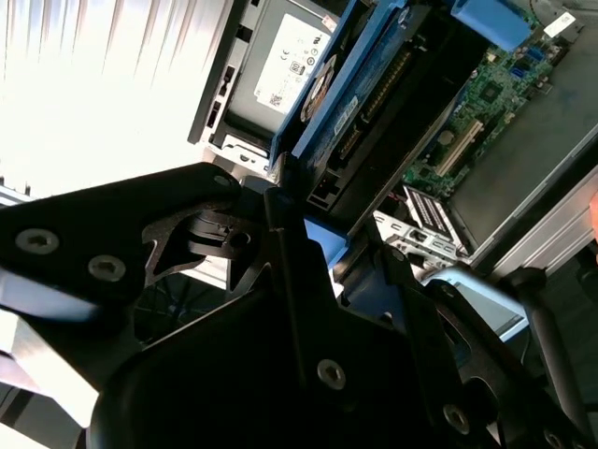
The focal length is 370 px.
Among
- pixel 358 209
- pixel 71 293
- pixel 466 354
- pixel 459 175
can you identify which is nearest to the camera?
pixel 71 293

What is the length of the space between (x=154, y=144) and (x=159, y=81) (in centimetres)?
9.2

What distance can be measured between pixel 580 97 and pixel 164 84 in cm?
49.6

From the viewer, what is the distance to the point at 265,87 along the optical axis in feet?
1.106

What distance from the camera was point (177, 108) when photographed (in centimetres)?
51.2

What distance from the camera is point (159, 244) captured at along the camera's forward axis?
3.60 inches

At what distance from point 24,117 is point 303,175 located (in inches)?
22.44

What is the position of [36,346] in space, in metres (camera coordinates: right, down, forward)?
(-0.045, 0.022, 0.064)

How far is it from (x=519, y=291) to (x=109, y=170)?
71.1cm

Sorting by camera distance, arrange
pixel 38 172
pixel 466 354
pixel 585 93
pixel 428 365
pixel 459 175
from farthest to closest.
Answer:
pixel 38 172 → pixel 459 175 → pixel 585 93 → pixel 466 354 → pixel 428 365

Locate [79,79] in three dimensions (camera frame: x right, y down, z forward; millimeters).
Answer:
(-296, -194, 498)

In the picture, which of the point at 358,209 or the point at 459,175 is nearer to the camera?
the point at 358,209

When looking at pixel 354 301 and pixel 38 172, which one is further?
pixel 38 172

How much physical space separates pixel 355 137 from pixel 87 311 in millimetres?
93

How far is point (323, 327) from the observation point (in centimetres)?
7.7

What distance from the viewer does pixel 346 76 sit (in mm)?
137

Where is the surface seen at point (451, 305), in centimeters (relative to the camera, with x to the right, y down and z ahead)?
(4.9, 2.6, 11.7)

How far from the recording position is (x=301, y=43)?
315 millimetres

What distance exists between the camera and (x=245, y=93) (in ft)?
1.116

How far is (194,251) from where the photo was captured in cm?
10.7

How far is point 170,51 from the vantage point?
0.473 m

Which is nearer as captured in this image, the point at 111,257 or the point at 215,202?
the point at 111,257

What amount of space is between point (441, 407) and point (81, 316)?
71 millimetres
